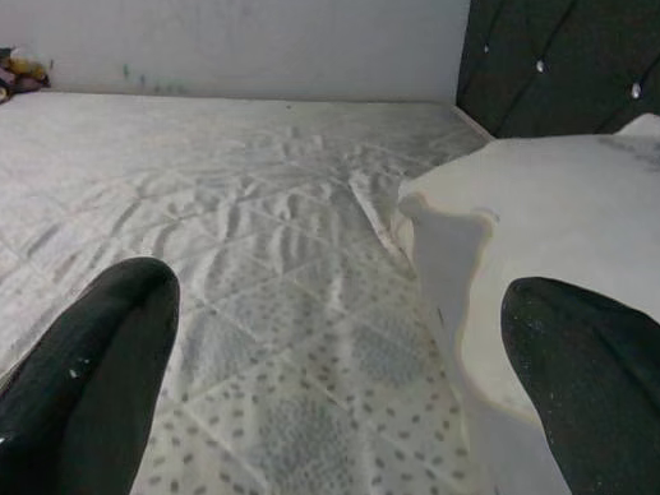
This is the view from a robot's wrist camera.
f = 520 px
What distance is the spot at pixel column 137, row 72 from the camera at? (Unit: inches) Around 50.6 inches
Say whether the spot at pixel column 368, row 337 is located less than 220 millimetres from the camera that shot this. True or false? False
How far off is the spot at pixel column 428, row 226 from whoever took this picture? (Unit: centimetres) Around 50.0 centimetres
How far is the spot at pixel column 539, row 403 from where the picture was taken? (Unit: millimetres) Around 92 millimetres
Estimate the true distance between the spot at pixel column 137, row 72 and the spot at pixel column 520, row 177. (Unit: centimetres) Around 112.1 centimetres
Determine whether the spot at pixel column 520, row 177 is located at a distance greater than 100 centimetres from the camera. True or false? False
